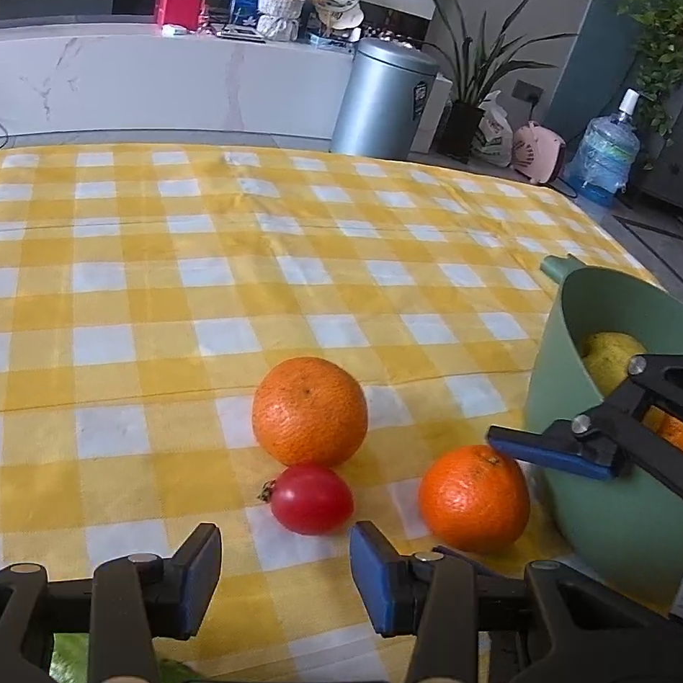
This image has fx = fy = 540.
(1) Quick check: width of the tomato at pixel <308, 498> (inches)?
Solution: 1 in
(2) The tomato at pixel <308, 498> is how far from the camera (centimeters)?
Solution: 19 cm
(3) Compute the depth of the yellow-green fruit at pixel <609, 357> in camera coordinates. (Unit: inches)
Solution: 10 in
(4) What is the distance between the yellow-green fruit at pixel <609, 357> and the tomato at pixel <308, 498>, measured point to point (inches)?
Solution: 7 in
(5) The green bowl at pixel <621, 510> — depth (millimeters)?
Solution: 174 mm
